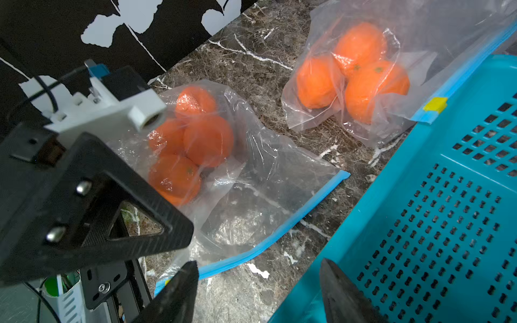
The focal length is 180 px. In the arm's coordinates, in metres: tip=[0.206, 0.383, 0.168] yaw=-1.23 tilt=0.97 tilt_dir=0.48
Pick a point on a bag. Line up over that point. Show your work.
Bag: at (390, 54)
Where the gripper would land: (281, 270)
Offset right in the image ≈ 0.168 m
Offset up in the image ≈ 0.242 m
Image right, in the arm's axes = (cos(yaw), sin(yaw)) = (cos(-1.23), sin(-1.23)) = (0.334, -0.942)
Image up, in the arm's axes = (-sin(yaw), cos(yaw)) = (0.942, 0.334)
Move = offset right * image right + offset up * image up = 0.168 * (0.334, -0.942) + 0.242 * (0.942, 0.334) = (0.284, -0.077) m
New position = tip + move = (0.206, 0.383) + (0.284, -0.077) = (0.490, 0.306) m
Length of the move = sqrt(0.284^2 + (-0.077)^2) = 0.294 m
Lined up before moving (within 0.02 m)? 0.294 >= 0.02, so no
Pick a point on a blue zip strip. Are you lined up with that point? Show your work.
Blue zip strip: at (218, 267)
Where the gripper would land: (281, 270)
Offset right in the image ≈ -0.077 m
Offset up in the image ≈ 0.003 m
Image right, in the arm's axes = (cos(yaw), sin(yaw)) = (cos(-1.23), sin(-1.23)) = (0.334, -0.942)
Image up, in the arm's axes = (-sin(yaw), cos(yaw)) = (0.942, 0.334)
Move = offset right * image right + offset up * image up = -0.077 * (0.334, -0.942) + 0.003 * (0.942, 0.334) = (-0.023, 0.074) m
New position = tip + move = (0.206, 0.383) + (-0.023, 0.074) = (0.183, 0.457) m
Length of the move = sqrt((-0.023)^2 + 0.074^2) = 0.077 m
Lined up (within 0.02 m)? 0.077 >= 0.02, so no
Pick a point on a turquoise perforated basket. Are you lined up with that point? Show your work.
Turquoise perforated basket: at (422, 245)
Where the gripper would land: (281, 270)
Offset right in the image ≈ 0.164 m
Offset up in the image ≈ 0.025 m
Image right, in the arm's axes = (cos(yaw), sin(yaw)) = (cos(-1.23), sin(-1.23)) = (0.334, -0.942)
Image up, in the arm's axes = (-sin(yaw), cos(yaw)) = (0.942, 0.334)
Move = offset right * image right + offset up * image up = 0.164 * (0.334, -0.942) + 0.025 * (0.942, 0.334) = (0.078, -0.146) m
New position = tip + move = (0.206, 0.383) + (0.078, -0.146) = (0.284, 0.237) m
Length of the move = sqrt(0.078^2 + (-0.146)^2) = 0.166 m
Lined up (within 0.02 m)? 0.166 >= 0.02, so no
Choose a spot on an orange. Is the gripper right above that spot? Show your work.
Orange: at (383, 76)
Where the gripper would land: (281, 270)
Offset right in the image ≈ 0.148 m
Offset up in the image ≈ 0.203 m
Image right, in the arm's axes = (cos(yaw), sin(yaw)) = (cos(-1.23), sin(-1.23)) = (0.334, -0.942)
Image up, in the arm's axes = (-sin(yaw), cos(yaw)) = (0.942, 0.334)
Move = offset right * image right + offset up * image up = 0.148 * (0.334, -0.942) + 0.203 * (0.942, 0.334) = (0.241, -0.072) m
New position = tip + move = (0.206, 0.383) + (0.241, -0.072) = (0.447, 0.311) m
Length of the move = sqrt(0.241^2 + (-0.072)^2) = 0.252 m
Lined up (within 0.02 m)? 0.252 >= 0.02, so no
